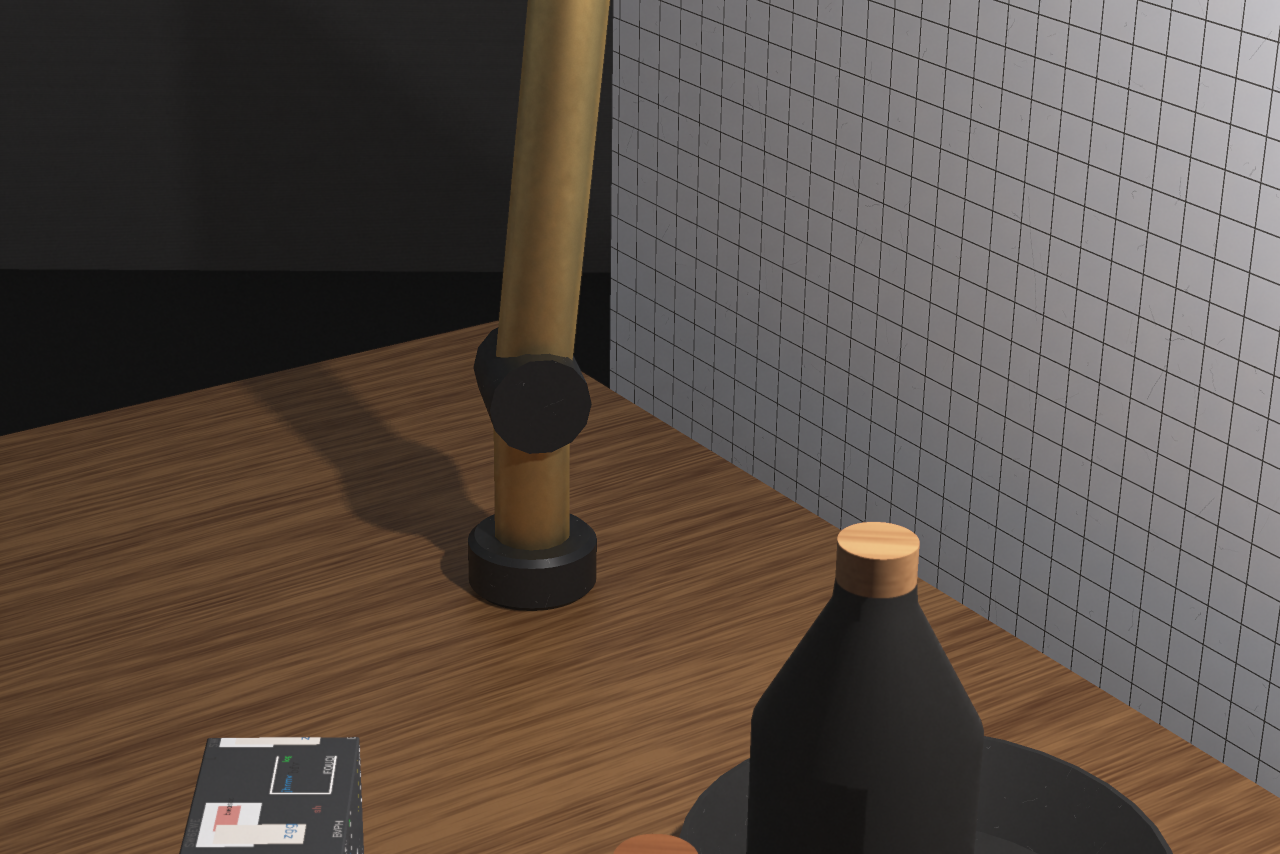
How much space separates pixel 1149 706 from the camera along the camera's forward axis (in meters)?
1.547

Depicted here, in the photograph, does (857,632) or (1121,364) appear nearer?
(857,632)

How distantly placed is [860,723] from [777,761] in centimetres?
3.6

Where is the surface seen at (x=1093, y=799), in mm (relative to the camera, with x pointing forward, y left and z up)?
(1233, -230, -189)

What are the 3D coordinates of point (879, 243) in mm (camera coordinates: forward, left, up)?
(1672, -164, 126)

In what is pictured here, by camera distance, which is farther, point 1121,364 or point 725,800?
point 1121,364

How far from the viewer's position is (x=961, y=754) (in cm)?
89.7

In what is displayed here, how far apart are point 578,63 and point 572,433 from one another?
223 millimetres

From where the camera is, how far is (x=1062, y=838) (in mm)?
1239

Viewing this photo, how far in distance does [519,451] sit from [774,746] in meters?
0.574

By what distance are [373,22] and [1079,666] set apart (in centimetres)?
300.2

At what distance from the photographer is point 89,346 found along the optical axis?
4206 millimetres

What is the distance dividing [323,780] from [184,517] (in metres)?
0.646

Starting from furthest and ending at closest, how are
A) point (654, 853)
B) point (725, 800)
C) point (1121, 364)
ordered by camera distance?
point (1121, 364)
point (725, 800)
point (654, 853)

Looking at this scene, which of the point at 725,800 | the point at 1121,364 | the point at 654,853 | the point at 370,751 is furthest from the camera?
the point at 1121,364

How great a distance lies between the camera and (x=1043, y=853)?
1245 millimetres

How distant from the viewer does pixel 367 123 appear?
4438mm

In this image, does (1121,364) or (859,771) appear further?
(1121,364)

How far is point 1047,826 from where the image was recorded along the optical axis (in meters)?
1.247

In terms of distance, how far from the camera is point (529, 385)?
1423mm

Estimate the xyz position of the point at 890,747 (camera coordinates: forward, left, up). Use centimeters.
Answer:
(88.4, -9.1, -11.6)

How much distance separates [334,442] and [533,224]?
0.363 m

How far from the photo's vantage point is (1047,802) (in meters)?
1.249
